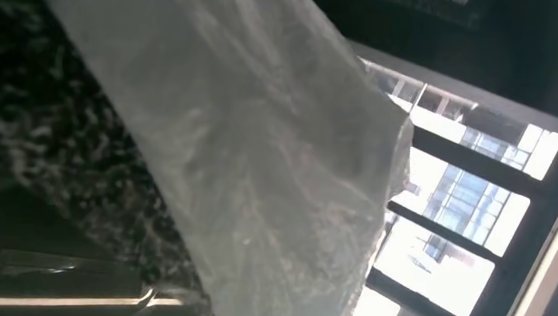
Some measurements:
How far is the spot at (451, 212) from where the picture was taken?
A. 2.77 m
B. 1.29 m
Answer: A
Find the distance between the spot at (497, 252) and the camera.
A. 3.69 m
B. 2.60 m
Answer: B
Estimate depth: the spot at (455, 297).
A. 2.64 m
B. 1.28 m
C. 0.62 m
D. 0.30 m
Answer: A
Is the spot at (439, 293) farther from the camera than the spot at (393, 12), or is it the other way around?
A. the spot at (439, 293)
B. the spot at (393, 12)
Answer: A
Tell me the distance from the camera to the spot at (443, 208).
A. 1.27 m
B. 2.79 m
Answer: B
I'd like the distance from the camera to the spot at (491, 224).
A. 2.64 m
B. 1.28 m
Answer: A
How far does the spot at (455, 297) sit from the spot at (451, 212)?
A. 3.14 m
B. 0.66 m
C. 1.44 m
D. 6.82 m
Answer: B
What's the 3D distance the spot at (491, 224) to the spot at (443, 208)?
A. 0.36 m
B. 0.22 m
C. 0.13 m
Answer: A
